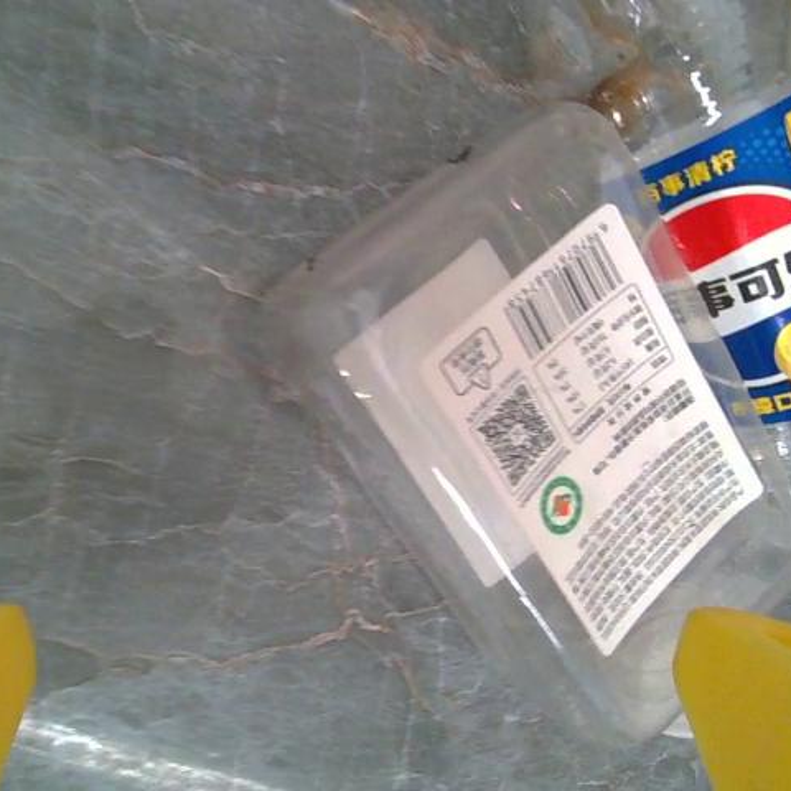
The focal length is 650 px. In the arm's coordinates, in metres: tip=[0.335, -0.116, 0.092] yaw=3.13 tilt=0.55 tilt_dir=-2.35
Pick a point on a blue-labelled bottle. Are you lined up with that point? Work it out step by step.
Blue-labelled bottle: at (765, 313)
Spot straight below the gripper: (235, 513)
Error right in the image ~ 0.123 m
Error up in the image ~ 0.048 m
Image right, in the arm's axes = (cos(yaw), sin(yaw)) = (cos(3.13), sin(3.13)) = (-1.000, 0.012)
Image up, in the arm's axes = (-sin(yaw), cos(yaw)) = (-0.012, -1.000)
Move = error right * image right + error up * image up = 0.123 * (-1.000, 0.012) + 0.048 * (-0.012, -1.000) = (-0.124, -0.047) m
Target = tip + move = (0.335, -0.116) + (-0.124, -0.047) = (0.211, -0.163) m
Length of the move = sqrt((-0.124)**2 + (-0.047)**2) = 0.133 m
Lined up (within 0.02 m)? 0.133 >= 0.02, so no
